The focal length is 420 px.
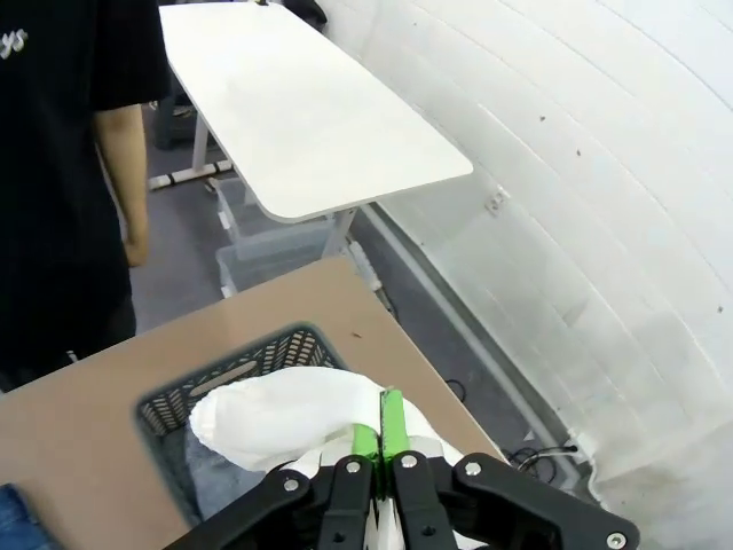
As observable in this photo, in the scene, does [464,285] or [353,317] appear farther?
[464,285]

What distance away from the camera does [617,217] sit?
3.894 ft

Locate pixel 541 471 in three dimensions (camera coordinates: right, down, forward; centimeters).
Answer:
(74.6, 82.4, 151.1)

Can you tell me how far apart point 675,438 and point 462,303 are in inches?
44.35

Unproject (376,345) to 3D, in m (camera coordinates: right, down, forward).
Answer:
(0.016, 0.101, 0.610)

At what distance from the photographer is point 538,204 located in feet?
4.648

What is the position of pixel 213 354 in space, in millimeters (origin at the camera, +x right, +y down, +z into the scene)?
(-202, 103, 521)

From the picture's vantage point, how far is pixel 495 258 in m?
1.649

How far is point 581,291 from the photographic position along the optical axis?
54.48 inches

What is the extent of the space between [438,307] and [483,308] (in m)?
0.212

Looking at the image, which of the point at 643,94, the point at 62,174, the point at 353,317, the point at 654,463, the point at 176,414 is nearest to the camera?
the point at 62,174

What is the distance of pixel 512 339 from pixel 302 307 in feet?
4.382

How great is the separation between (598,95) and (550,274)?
68.8 cm

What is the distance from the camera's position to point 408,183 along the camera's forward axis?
895 mm

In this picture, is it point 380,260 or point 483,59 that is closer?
point 483,59

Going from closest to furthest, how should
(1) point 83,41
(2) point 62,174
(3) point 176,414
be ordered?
(1) point 83,41, (2) point 62,174, (3) point 176,414

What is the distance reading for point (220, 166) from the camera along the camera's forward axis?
1.948 meters

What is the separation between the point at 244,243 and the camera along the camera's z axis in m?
1.523

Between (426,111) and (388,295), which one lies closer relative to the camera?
(426,111)

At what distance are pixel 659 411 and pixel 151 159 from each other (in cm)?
253.2

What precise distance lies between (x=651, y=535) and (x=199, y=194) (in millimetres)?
2691

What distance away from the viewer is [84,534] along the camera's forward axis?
322 millimetres

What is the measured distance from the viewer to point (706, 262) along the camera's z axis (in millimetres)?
977
